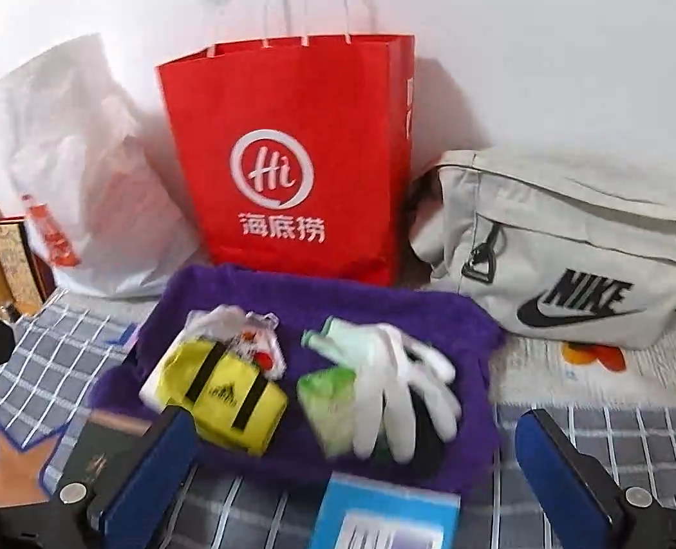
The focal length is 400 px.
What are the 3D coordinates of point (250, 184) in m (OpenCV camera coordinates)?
(-0.088, -0.091, 0.385)

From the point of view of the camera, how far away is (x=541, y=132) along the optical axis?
0.392 metres

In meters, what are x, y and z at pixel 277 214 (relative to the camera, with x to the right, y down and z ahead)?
(-0.062, -0.061, 0.400)

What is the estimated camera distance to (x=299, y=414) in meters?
0.333

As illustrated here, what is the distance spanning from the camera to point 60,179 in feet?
1.080

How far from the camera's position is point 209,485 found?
0.285m

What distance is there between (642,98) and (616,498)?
0.470 m

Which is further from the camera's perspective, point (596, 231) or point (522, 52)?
point (522, 52)

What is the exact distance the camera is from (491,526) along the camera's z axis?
0.244m

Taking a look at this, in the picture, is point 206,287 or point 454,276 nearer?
point 454,276

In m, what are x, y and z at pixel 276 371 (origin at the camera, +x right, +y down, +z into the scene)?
(-0.058, 0.090, 0.362)

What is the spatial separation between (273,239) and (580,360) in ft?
1.171

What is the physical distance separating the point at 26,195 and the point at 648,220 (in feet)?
2.181

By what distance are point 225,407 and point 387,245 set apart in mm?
217

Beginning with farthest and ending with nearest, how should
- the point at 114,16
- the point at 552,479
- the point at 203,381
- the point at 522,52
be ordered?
the point at 114,16 → the point at 522,52 → the point at 203,381 → the point at 552,479

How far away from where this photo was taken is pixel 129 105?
1.546ft

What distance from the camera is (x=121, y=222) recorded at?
39.1 centimetres

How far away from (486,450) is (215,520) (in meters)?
0.222

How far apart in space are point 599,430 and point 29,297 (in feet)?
3.533

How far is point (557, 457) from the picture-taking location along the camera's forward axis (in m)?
0.080

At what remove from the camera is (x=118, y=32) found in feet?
1.325

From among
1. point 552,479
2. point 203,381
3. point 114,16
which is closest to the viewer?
point 552,479

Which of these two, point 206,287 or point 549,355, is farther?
point 206,287
